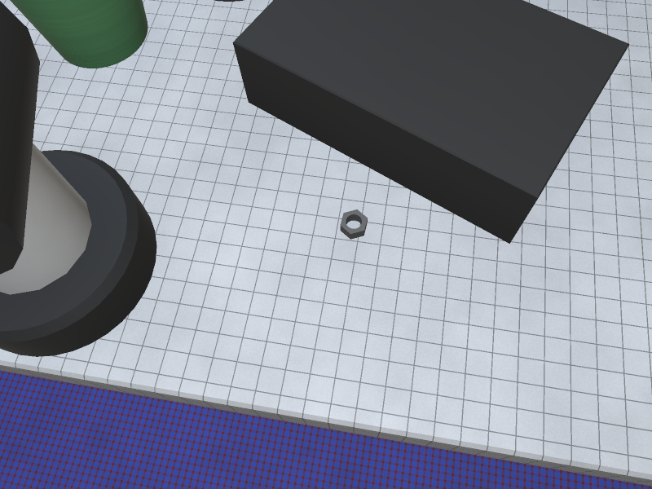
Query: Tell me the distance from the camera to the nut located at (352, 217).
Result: About 11.4 inches from the camera.
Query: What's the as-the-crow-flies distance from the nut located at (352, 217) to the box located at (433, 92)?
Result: ~2.9 inches
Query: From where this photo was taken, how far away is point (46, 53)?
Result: Roughly 13.9 inches from the viewpoint.
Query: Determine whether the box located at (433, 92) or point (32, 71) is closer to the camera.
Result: That's point (32, 71).
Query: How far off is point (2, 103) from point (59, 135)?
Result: About 6.0 inches apart.
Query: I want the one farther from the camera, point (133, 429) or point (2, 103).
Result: Point (133, 429), I'd say.
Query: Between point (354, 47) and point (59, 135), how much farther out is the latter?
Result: By about 1.8 inches.
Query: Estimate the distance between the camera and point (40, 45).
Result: It's about 14.0 inches away.
